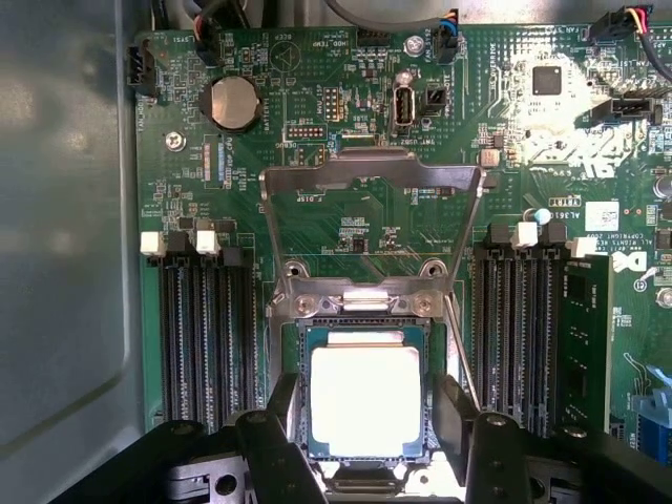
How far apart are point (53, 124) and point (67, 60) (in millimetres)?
24

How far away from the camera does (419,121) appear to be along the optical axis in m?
0.164

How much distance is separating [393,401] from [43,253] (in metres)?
0.129

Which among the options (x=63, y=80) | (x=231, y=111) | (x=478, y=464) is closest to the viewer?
(x=478, y=464)

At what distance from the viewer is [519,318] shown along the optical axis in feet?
0.536

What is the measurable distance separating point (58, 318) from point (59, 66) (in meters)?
0.078

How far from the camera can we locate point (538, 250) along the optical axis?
0.152 m

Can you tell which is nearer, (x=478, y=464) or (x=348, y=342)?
(x=478, y=464)

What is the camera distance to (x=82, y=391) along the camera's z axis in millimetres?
137

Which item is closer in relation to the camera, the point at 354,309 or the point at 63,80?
the point at 63,80

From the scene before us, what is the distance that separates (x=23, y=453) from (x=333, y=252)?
0.377 feet

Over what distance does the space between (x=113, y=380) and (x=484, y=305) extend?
0.481ft

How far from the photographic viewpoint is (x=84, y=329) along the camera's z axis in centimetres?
13.8

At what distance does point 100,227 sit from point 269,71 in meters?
0.088

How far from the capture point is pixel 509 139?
163 millimetres

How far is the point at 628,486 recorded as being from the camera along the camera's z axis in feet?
0.250

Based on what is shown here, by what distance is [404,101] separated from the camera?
151 millimetres

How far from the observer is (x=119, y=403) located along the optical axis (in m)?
0.159

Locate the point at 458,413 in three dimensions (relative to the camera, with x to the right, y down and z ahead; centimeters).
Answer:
(3.4, 4.3, 11.4)

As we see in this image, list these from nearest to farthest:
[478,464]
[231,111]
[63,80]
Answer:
1. [478,464]
2. [63,80]
3. [231,111]

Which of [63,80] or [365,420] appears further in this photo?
[365,420]

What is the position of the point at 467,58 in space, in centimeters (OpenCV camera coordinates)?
(5.2, -7.9, 16.2)

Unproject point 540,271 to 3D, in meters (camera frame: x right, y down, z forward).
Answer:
(0.080, 0.006, 0.162)
